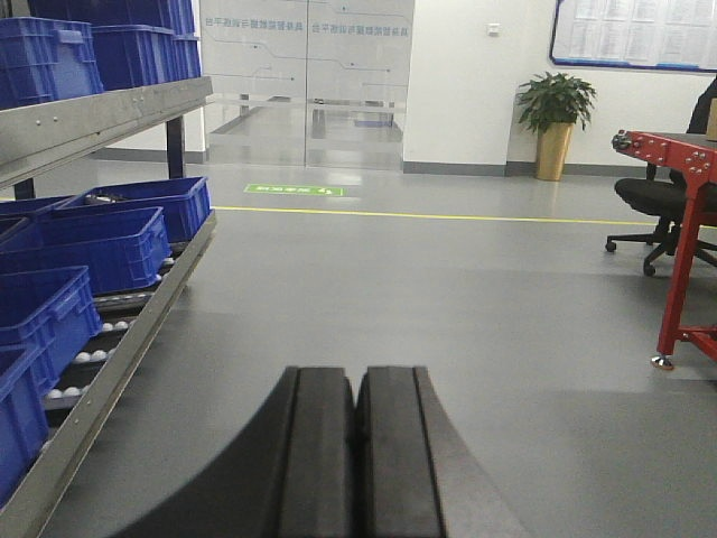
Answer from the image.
Prompt: Figure out whether the sloped grey metal roller rack at column 123, row 359 or the point at column 398, row 215 is nearer the camera.
Response: the sloped grey metal roller rack at column 123, row 359

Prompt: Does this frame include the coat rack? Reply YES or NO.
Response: NO

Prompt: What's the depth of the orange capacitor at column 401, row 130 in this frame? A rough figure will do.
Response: no orange capacitor visible

